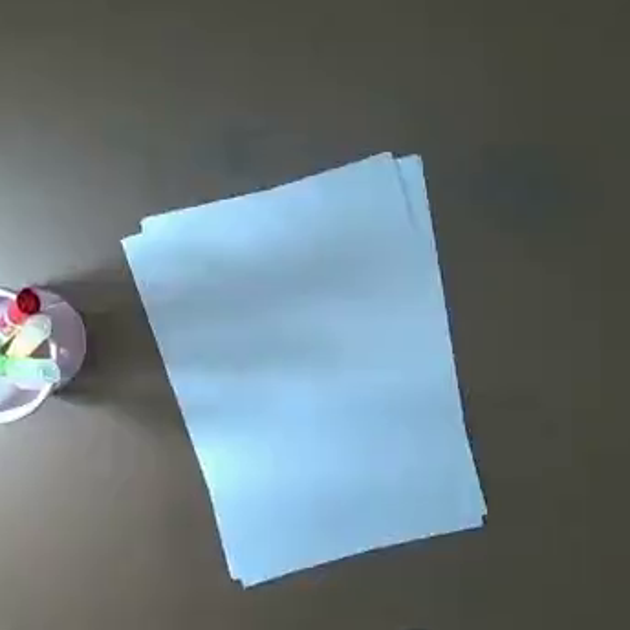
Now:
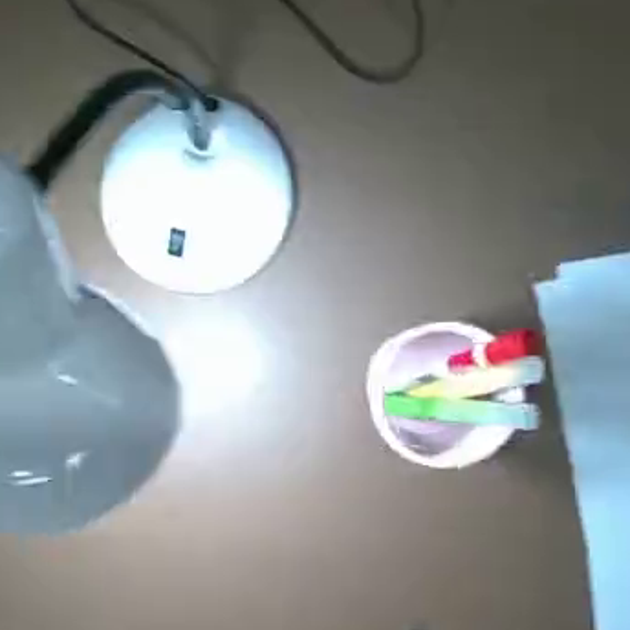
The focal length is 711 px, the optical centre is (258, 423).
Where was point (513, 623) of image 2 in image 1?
[151, 558]
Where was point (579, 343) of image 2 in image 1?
[171, 292]
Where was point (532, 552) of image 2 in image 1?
[157, 491]
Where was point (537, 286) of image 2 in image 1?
[123, 240]
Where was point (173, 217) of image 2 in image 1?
out of view
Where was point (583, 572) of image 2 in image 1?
[206, 506]
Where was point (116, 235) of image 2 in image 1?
out of view
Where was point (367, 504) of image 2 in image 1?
out of view
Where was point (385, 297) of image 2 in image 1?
out of view
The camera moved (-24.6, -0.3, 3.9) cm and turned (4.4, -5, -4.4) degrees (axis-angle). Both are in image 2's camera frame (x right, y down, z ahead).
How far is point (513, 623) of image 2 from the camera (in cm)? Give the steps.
In image 1: (151, 558)
Lens distortion: small
With the camera's turn undone = (151, 558) rotated by (-4.4, 5, 4.4) degrees = (200, 607)
Disparity in x = 200 - 513 = -313 px
Pixels from centre = 200 - 258 = -58 px
Depth = (focal length * move right - pixels from centre * move ahead) / disparity = (711 * (-24.6) - (-58) * 3.9) / (-313) = (-17490.6 - (-226.2)) / (-313) = -17264.4 / (-313) = 55.2 cm
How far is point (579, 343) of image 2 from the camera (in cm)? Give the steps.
In image 1: (171, 292)
Lens distortion: small
With the camera's turn undone = (171, 292) rotated by (-4.4, 5, 4.4) degrees = (242, 345)
Disparity in x = 242 - 579 = -337 px
Pixels from centre = 242 - 258 = -16 px
Depth = (focal length * move right - pixels from centre * move ahead) / disparity = (711 * (-24.6) - (-16) * 3.9) / (-337) = (-17490.6 - (-62.4)) / (-337) = -17428.2 / (-337) = 51.7 cm
